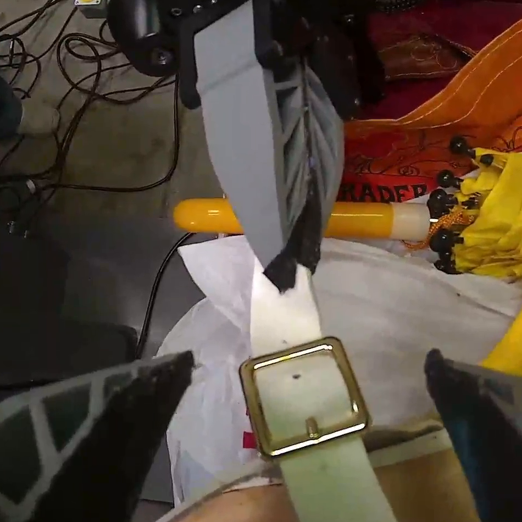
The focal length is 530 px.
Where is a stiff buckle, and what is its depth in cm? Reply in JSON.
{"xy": [304, 398], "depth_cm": 13.1}
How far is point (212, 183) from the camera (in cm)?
119.8
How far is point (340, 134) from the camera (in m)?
0.180
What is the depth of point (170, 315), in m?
1.071
